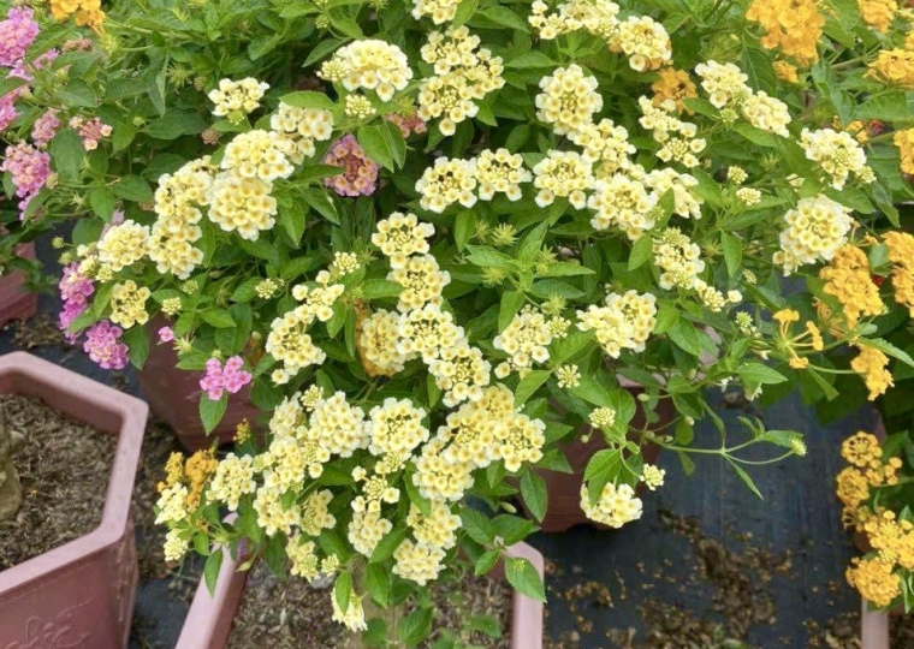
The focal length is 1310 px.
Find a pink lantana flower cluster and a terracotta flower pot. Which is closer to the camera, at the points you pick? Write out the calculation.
Pink lantana flower cluster: at (73, 297), depth ≈ 75.7 cm
Terracotta flower pot: at (232, 590), depth ≈ 92.5 cm
Depths: 75.7 < 92.5
Answer: pink lantana flower cluster
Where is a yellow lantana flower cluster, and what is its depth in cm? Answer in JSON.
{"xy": [456, 77], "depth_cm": 70.5}
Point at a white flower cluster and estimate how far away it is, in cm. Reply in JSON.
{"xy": [179, 218], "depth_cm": 70.2}
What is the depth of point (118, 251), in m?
0.715
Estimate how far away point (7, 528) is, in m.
0.958
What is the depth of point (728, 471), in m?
1.209
